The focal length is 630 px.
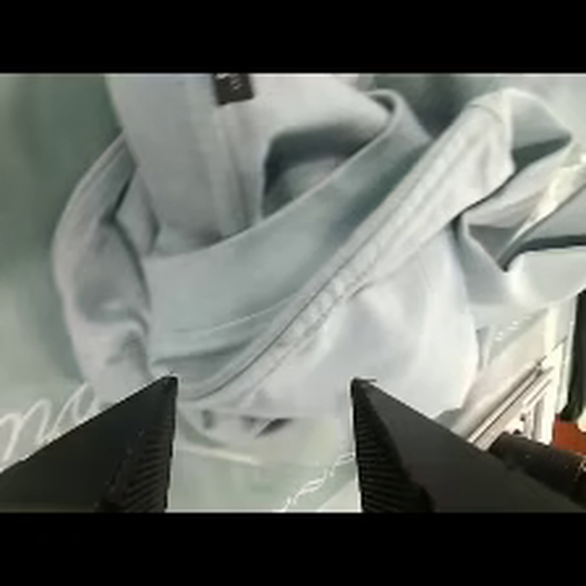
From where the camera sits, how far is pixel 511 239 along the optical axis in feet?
0.941

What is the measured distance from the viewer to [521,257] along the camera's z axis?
287 mm

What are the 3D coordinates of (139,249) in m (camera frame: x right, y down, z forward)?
(-0.048, -0.019, 0.227)

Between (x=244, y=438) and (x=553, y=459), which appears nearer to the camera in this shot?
(x=244, y=438)

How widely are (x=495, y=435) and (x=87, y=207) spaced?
1.846ft

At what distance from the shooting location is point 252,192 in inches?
8.04

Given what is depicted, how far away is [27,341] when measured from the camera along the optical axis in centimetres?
20.6

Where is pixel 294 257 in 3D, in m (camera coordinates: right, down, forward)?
(0.007, -0.015, 0.209)

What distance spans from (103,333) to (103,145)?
2.60 inches

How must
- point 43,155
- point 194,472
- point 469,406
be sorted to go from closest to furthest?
1. point 43,155
2. point 194,472
3. point 469,406

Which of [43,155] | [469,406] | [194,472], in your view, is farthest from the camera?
[469,406]

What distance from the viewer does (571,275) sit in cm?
29.5

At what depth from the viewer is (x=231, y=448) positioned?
0.294m

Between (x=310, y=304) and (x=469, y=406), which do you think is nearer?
(x=310, y=304)

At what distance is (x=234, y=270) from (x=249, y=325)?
0.019 metres

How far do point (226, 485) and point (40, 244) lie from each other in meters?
0.149

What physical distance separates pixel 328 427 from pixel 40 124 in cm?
22.8

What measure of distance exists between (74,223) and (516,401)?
605mm

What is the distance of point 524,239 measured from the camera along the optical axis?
0.287 meters

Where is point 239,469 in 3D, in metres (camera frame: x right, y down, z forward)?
(-0.016, 0.080, 0.302)

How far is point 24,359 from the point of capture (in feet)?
0.677

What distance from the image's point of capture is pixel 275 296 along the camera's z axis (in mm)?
210

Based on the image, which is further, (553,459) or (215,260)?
(553,459)
